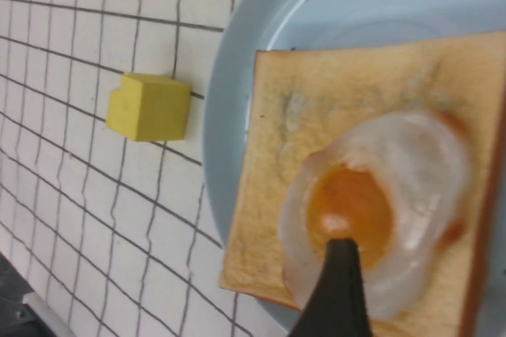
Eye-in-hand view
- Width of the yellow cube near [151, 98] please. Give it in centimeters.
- About 4.8 centimeters.
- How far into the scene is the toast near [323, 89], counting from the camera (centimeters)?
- About 19.7 centimeters.
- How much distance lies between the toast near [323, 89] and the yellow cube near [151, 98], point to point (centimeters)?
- About 12.1 centimeters.
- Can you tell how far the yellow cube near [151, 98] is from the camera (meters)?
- About 0.271 meters.
